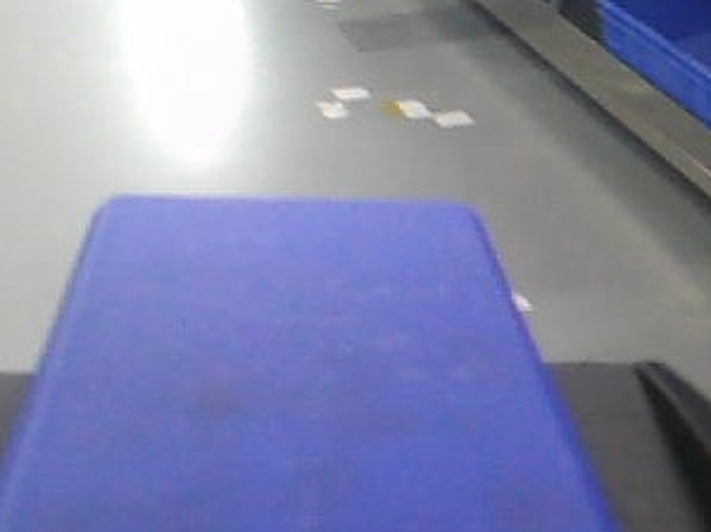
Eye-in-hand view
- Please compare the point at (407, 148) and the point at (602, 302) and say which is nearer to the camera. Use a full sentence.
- Comparing the point at (407, 148) and the point at (602, 302), the smaller distance from the camera belongs to the point at (602, 302).
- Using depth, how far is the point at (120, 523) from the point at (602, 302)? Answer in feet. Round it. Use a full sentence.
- Measured in 3D, the distance from the point at (120, 523) to the point at (602, 302) is 6 ft.
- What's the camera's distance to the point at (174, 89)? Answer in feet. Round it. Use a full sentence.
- In camera coordinates, the point at (174, 89) has a depth of 8 ft.
